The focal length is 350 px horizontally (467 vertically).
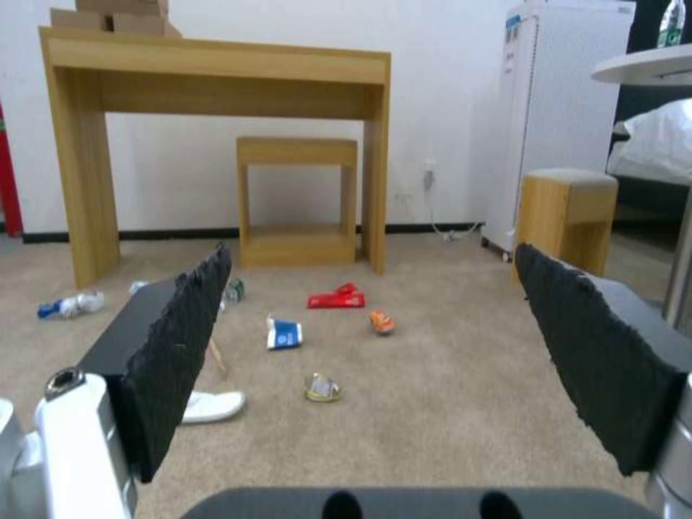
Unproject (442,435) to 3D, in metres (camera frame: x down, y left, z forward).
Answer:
(0.322, -0.230, 0.838)

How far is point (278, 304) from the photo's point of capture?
1394 millimetres

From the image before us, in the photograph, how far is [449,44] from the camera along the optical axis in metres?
2.16

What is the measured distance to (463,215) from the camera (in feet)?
7.89

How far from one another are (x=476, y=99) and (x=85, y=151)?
2.17m

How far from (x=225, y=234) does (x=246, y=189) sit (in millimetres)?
460

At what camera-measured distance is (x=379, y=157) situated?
161.1 cm

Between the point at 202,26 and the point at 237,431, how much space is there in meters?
1.75

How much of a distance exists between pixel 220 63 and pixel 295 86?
0.45m

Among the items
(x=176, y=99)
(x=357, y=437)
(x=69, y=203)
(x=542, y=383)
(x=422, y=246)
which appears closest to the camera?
(x=357, y=437)

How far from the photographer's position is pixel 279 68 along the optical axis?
4.766 feet

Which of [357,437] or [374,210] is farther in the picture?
[374,210]

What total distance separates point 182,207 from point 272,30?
36.92 inches

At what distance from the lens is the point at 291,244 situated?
1.78 metres

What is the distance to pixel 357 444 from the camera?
80.7 cm

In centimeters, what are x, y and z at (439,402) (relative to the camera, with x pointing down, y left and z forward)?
(29.3, -24.9, 93.6)

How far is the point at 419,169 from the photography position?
228.4 centimetres

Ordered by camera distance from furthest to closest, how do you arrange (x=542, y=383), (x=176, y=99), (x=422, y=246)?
(x=422, y=246), (x=176, y=99), (x=542, y=383)

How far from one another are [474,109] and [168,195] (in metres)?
1.96

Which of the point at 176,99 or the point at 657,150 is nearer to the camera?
the point at 176,99

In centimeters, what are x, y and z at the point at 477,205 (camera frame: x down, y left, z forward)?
(-27.7, -90.6, 241.1)

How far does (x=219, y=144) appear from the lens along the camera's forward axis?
2.04 m

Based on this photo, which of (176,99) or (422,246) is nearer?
(176,99)
